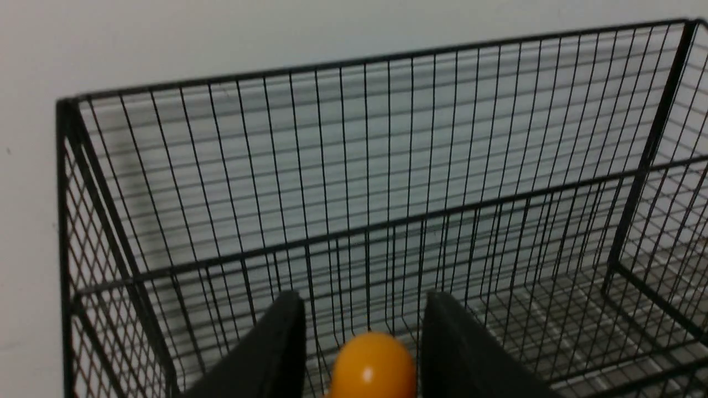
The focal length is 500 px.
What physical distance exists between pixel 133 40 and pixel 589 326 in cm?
40.6

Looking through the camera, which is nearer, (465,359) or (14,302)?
(465,359)

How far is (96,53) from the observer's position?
0.272 metres

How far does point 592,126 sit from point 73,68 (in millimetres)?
382

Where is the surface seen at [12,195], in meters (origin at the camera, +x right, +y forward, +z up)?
(-0.200, 0.292, 0.006)

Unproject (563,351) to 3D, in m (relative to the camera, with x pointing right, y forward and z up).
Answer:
(0.167, 0.404, -0.118)

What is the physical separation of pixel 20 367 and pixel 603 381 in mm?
422

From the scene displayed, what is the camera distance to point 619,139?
1.437 ft

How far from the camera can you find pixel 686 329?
1.404 ft

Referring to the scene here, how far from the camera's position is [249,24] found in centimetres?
28.9

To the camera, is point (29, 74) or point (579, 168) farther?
point (579, 168)

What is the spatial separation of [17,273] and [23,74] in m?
0.126

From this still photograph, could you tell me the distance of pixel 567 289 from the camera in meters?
0.466

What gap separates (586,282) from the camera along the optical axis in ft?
1.560

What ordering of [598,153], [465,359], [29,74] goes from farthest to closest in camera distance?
[598,153] → [29,74] → [465,359]

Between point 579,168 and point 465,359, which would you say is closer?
point 465,359

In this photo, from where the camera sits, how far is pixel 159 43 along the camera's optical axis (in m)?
0.278

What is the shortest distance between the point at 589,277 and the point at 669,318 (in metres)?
0.073

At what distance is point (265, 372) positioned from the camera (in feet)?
0.262

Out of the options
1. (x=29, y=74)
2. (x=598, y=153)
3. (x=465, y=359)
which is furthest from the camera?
(x=598, y=153)

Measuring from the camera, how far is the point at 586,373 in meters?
0.385

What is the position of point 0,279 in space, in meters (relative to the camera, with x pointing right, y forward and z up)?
(-0.221, 0.311, -0.047)
